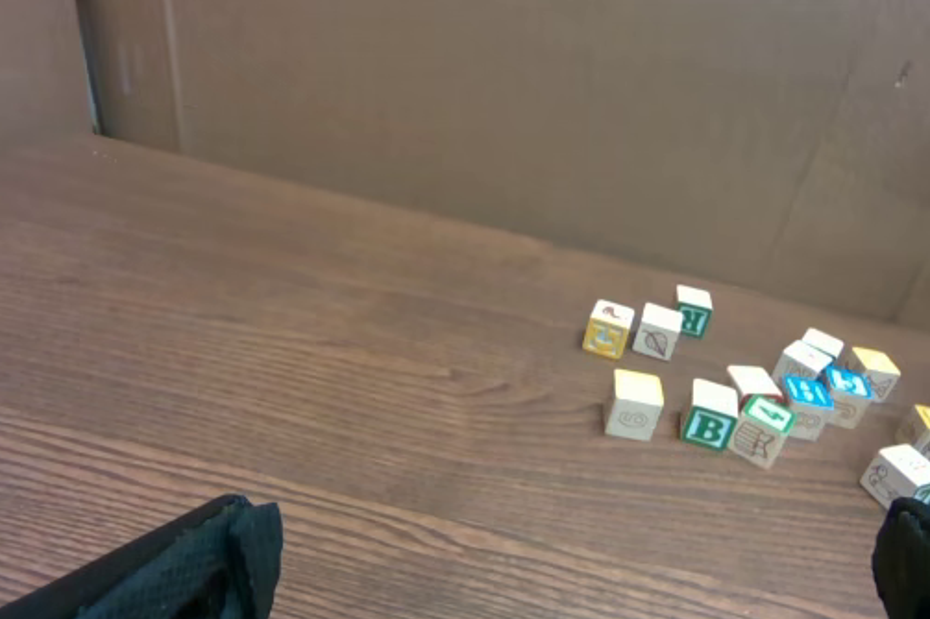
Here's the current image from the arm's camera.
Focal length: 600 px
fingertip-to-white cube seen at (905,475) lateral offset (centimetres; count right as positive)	+21
